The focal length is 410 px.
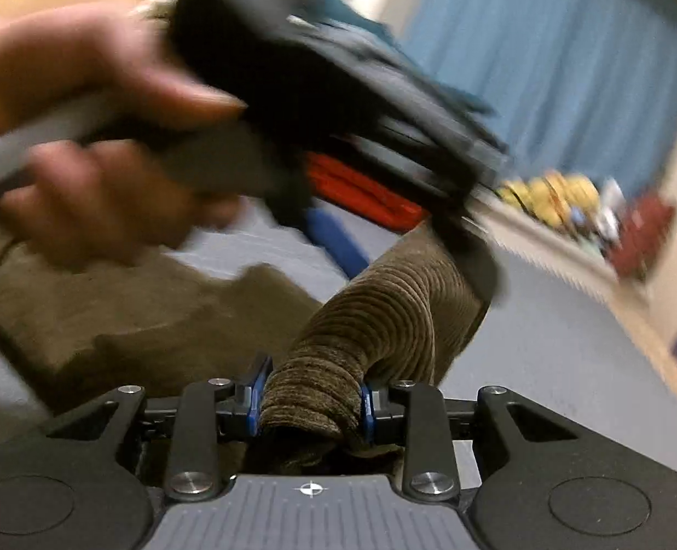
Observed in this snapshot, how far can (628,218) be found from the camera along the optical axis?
1.408 metres

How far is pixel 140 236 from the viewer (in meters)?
0.133

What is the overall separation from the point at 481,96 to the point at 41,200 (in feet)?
6.993

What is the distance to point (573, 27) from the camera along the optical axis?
62.44 inches

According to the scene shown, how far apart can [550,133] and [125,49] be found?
7.009ft

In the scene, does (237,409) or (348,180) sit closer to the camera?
(237,409)

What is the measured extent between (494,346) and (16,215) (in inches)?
26.20

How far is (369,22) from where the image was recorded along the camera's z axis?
114.0cm

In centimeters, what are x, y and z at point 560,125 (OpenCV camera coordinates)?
(113.2, -74.6, 176.1)

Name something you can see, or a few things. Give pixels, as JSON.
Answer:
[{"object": "pants", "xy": [393, 316]}]

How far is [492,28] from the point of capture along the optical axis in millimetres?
1722

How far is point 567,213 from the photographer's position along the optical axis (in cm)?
145.1

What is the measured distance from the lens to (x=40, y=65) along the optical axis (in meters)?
0.101

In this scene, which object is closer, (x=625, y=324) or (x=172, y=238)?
(x=172, y=238)

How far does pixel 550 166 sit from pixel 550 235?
0.654 meters

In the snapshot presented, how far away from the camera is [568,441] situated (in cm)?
6.5

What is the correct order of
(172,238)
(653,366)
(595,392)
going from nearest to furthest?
1. (172,238)
2. (595,392)
3. (653,366)

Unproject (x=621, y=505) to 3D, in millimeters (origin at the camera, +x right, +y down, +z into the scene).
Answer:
(45, 36, 46)
